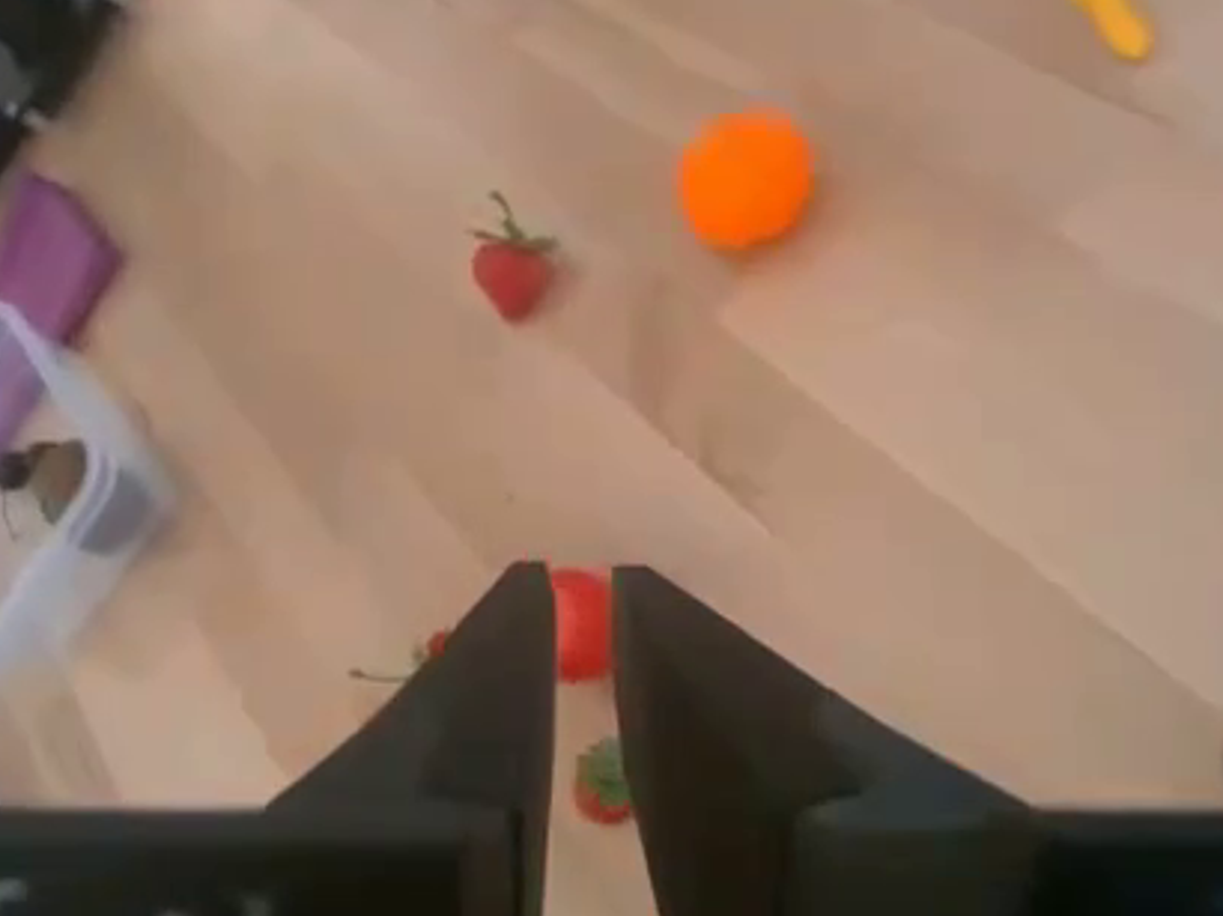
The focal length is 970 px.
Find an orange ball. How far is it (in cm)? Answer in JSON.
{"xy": [747, 171], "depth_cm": 36.3}
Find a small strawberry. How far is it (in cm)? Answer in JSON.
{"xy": [601, 789], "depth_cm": 35.5}
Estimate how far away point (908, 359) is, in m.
0.348
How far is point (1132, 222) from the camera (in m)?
0.319
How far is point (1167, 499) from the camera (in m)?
0.297
